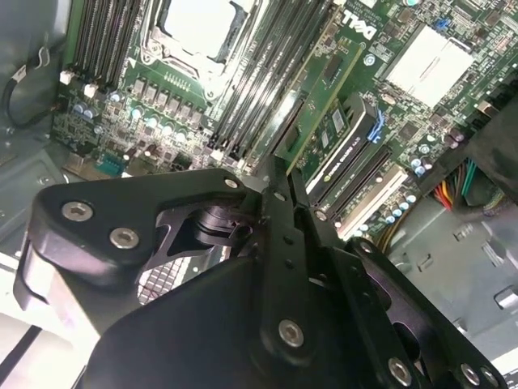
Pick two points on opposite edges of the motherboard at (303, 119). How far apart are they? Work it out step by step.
Real size ≈ 36.4 cm
Endpoints: (53, 119), (483, 119)
Apparent size = 483 - 53 = 430 px
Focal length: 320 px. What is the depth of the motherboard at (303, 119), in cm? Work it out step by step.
Distance from the camera = focal length × real size / apparent size = 320 × 36.4 / 430 = 27.1 cm
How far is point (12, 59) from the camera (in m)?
0.213
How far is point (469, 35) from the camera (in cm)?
21.9
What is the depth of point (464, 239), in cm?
23.2
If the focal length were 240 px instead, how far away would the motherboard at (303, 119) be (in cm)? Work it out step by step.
Distance from the camera = focal length × real size / apparent size = 240 × 36.4 / 430 = 20.3 cm
